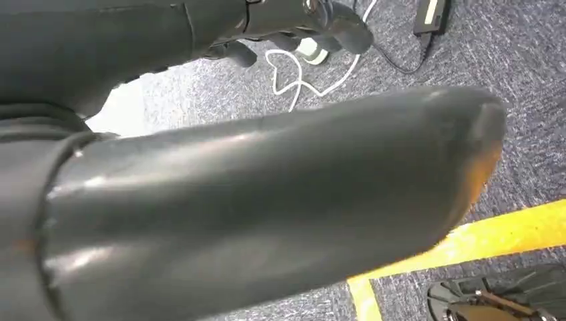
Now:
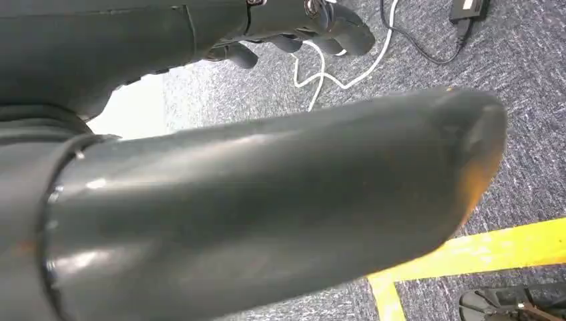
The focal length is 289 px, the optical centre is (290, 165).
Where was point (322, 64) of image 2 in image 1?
[299, 73]
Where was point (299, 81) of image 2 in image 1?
[278, 89]
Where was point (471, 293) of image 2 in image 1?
[437, 285]
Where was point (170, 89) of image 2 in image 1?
[151, 97]
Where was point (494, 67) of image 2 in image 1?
[453, 77]
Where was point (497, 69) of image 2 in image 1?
[455, 78]
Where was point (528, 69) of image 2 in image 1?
[481, 79]
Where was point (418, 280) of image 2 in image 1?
[391, 276]
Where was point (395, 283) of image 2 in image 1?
[370, 280]
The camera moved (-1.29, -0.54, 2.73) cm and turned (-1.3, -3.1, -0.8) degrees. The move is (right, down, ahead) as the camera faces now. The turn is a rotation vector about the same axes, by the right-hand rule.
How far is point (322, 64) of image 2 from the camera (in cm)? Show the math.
Same point in image 1: (299, 73)
Lens distortion: small
With the camera's turn undone = (299, 73) rotated by (1.3, 3.1, 0.8) degrees = (316, 66)
Shift in x = 316 - 322 = -6 px, too small to triangulate
Estimated depth: about 83.4 cm
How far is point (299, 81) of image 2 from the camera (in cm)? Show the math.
Same point in image 1: (278, 89)
Lens distortion: small
With the camera's turn undone = (278, 89) rotated by (1.3, 3.1, 0.8) degrees = (295, 82)
Shift in x = 295 - 299 = -4 px, too small to triangulate
Estimated depth: about 90.2 cm
